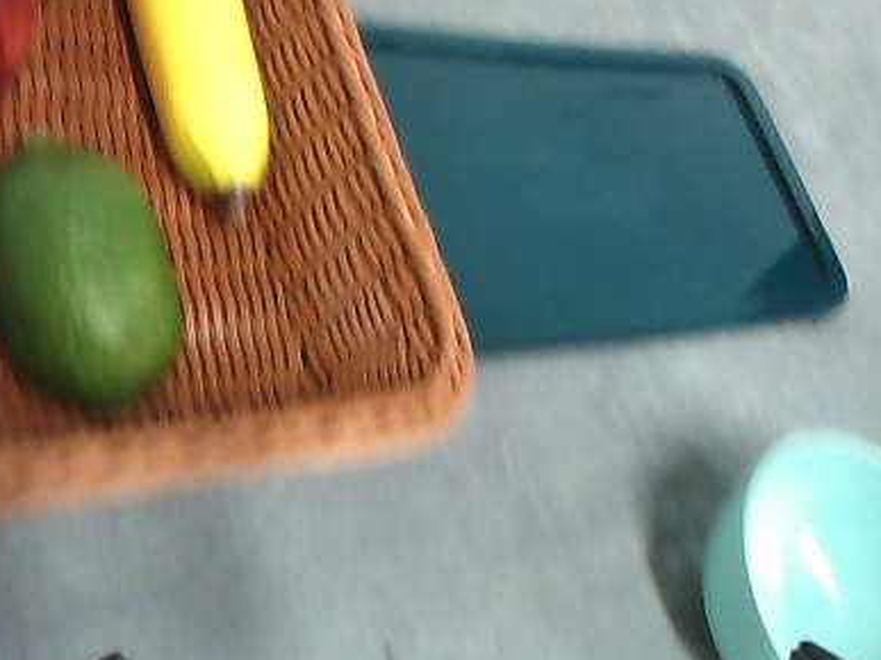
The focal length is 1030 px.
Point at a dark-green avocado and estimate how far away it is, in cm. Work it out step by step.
Location: (73, 274)
Endpoints: (43, 138), (108, 415)
Apparent span = √((108 − 43)² + (415 − 138)²) = 285 px
Physical span ≈ 8.4 cm
Depth = focal length × physical span / apparent span = 1030 × 8.4 / 285 = 30.4 cm
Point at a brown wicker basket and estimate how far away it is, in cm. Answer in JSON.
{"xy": [335, 315], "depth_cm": 36.2}
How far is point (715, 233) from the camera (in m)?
0.519
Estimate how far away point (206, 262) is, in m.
0.368
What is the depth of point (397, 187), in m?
0.348
